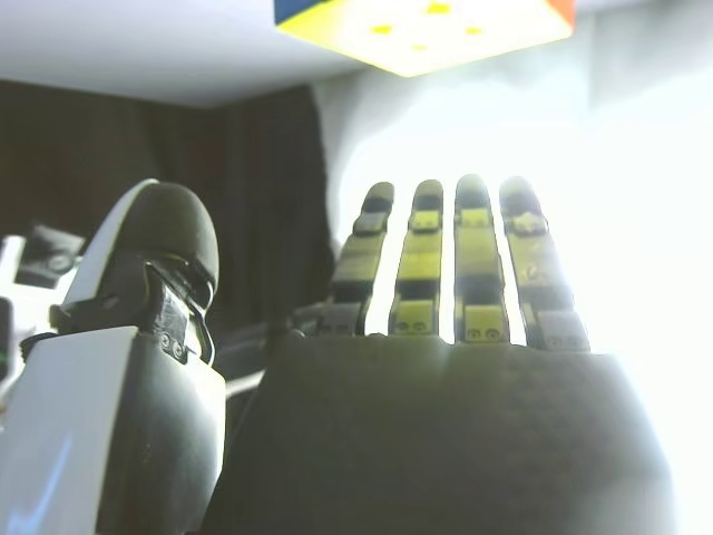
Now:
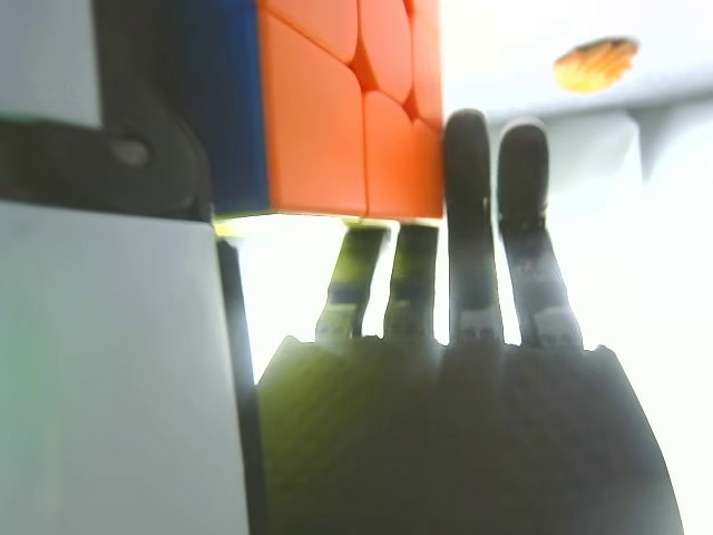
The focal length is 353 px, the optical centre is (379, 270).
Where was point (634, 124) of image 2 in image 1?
out of view
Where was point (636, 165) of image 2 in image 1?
out of view
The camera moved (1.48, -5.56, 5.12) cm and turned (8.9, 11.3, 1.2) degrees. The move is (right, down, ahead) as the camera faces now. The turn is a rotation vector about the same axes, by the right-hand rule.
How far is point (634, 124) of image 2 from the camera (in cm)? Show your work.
Match in image 1: out of view, so can't triangulate
Depth ≈ 30.7 cm
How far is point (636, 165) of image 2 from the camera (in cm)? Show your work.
Match in image 1: out of view, so can't triangulate
Depth ≈ 30.7 cm
